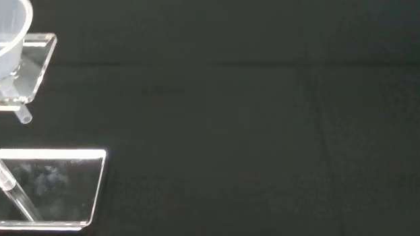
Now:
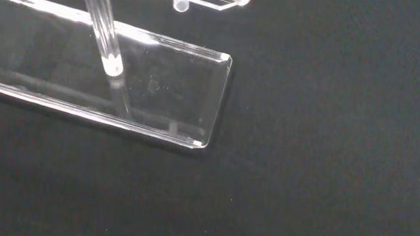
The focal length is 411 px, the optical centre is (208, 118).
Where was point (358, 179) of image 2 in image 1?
[220, 213]
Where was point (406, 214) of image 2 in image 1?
[262, 229]
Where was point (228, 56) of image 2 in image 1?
[103, 151]
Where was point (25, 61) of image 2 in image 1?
out of view
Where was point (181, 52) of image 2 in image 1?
[63, 157]
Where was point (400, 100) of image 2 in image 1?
[242, 145]
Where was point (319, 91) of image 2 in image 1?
[179, 156]
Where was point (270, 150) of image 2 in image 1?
[145, 211]
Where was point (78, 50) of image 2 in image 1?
out of view
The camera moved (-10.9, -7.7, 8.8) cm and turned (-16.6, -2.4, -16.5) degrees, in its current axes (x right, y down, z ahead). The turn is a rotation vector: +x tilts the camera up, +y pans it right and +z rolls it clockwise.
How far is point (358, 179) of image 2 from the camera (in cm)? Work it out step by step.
Same point in image 1: (220, 213)
Lens distortion: small
With the camera's turn undone = (220, 213) rotated by (16.6, 2.4, 16.5) degrees = (227, 96)
Parallax in x = 227 - 358 = -131 px
Pixels from centre = 227 - 208 = 19 px
Depth = (focal length * move right - pixels from centre * move ahead) / parallax = (411 * (-10.9) - 19 * 8.8) / (-131) = (-4479.9 - 167.2) / (-131) = -4647.1 / (-131) = 35.5 cm
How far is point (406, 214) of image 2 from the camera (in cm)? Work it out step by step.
Same point in image 1: (262, 229)
Lens distortion: small
With the camera's turn undone = (262, 229) rotated by (16.6, 2.4, 16.5) degrees = (261, 122)
Parallax in x = 261 - 406 = -145 px
Pixels from centre = 261 - 208 = 53 px
Depth = (focal length * move right - pixels from centre * move ahead) / parallax = (411 * (-10.9) - 53 * 8.8) / (-145) = (-4479.9 - 466.4) / (-145) = -4946.3 / (-145) = 34.1 cm
